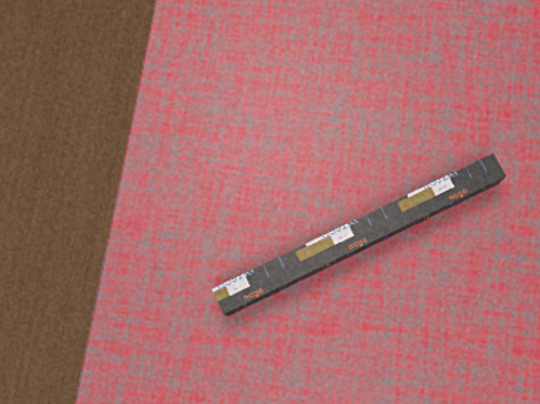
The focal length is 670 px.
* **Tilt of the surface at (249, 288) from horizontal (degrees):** 0 degrees
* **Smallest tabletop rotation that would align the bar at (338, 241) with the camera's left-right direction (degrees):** 25 degrees
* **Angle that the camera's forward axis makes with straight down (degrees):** 15 degrees
